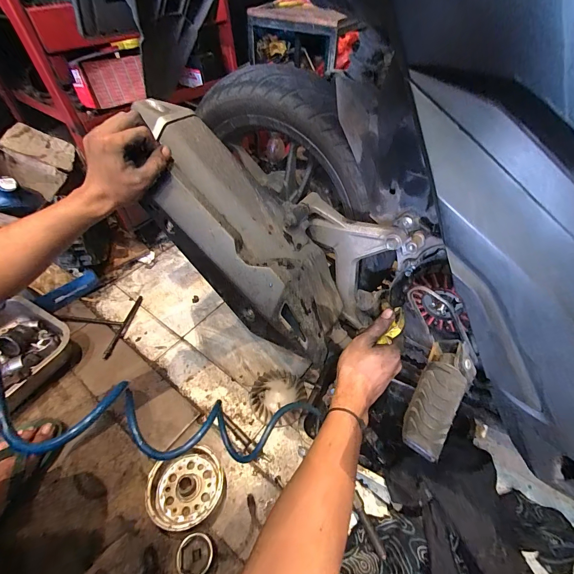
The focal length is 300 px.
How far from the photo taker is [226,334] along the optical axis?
2.504 feet

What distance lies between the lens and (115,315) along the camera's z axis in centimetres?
79.5

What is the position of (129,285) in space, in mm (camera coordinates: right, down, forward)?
(-453, -4, 870)

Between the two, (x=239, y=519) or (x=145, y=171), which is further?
(x=239, y=519)

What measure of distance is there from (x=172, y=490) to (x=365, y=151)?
627 millimetres

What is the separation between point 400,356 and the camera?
0.406 metres

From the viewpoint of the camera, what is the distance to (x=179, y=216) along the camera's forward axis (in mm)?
394

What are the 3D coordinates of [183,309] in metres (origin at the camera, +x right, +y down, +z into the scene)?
(-0.278, 0.061, 0.814)

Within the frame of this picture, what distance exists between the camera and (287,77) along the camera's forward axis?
435mm

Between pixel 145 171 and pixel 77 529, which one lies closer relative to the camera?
pixel 145 171

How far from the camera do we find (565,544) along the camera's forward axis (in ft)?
1.628

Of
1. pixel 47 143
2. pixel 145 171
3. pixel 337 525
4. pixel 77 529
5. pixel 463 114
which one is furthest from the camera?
pixel 47 143

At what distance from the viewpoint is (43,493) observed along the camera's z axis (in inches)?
20.55

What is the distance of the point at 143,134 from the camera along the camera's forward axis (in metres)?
0.377

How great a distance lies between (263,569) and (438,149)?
0.355m

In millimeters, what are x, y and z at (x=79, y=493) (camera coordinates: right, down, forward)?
(-363, 361, 528)

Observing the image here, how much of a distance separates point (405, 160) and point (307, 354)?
0.281 m

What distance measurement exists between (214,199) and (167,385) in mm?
444

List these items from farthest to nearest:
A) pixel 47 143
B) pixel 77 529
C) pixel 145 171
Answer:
pixel 47 143 → pixel 77 529 → pixel 145 171

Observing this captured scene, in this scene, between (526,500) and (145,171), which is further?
(526,500)

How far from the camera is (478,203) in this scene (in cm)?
22.3

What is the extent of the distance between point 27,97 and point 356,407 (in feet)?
3.497

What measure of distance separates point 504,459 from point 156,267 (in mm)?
971
